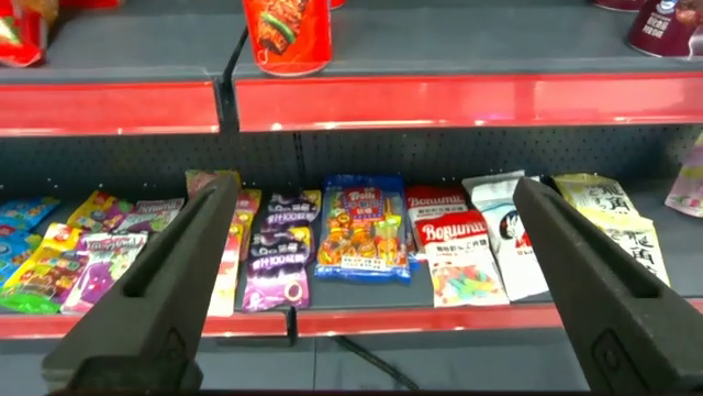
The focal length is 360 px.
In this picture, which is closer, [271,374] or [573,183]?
[573,183]

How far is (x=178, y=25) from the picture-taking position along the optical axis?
36.5 cm

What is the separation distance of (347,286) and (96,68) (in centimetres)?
45.3

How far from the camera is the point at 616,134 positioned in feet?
2.340

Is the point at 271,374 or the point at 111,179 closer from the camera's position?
the point at 111,179

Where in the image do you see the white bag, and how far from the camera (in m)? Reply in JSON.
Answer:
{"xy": [500, 215], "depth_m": 0.660}

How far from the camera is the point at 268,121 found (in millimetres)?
294

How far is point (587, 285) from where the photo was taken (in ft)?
0.293

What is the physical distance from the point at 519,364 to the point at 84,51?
3.412 feet

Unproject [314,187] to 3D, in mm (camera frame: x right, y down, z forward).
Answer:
(-76, -38, 768)

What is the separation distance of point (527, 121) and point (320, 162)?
481 mm

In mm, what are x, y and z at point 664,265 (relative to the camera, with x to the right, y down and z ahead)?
(561, 106, 650)

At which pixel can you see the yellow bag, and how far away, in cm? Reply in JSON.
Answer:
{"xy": [610, 219], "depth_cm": 69.2}

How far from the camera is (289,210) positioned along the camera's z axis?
2.342 ft

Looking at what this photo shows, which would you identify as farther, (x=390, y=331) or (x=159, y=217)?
(x=159, y=217)

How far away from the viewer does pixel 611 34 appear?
1.062 feet

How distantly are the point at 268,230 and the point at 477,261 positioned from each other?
38.0cm

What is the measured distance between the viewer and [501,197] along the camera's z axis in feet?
2.235

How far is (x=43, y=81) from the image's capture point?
11.35 inches
